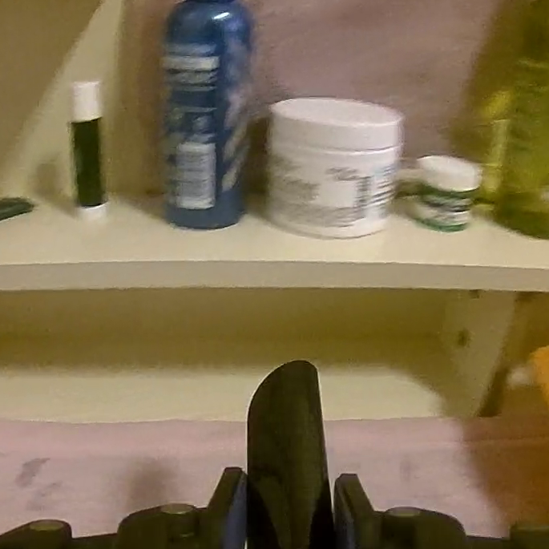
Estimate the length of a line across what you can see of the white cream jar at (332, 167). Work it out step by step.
Physical size ≈ 5.9 cm
Edges: (267, 164), (397, 171)
Size in pixels = √((397 − 267)² + (171 − 164)²) = 130 px
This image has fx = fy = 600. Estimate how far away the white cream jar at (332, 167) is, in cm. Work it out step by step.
Distance = focal length × physical size ÷ size in pixels = 600 × 5.9 ÷ 130 = 27.2 cm
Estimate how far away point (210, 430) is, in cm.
29.2
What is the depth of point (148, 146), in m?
0.293
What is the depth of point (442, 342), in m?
0.379
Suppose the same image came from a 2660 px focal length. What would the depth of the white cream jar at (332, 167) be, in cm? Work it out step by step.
Distance = focal length × physical size ÷ size in pixels = 2660 × 5.9 ÷ 130 = 120.7 cm
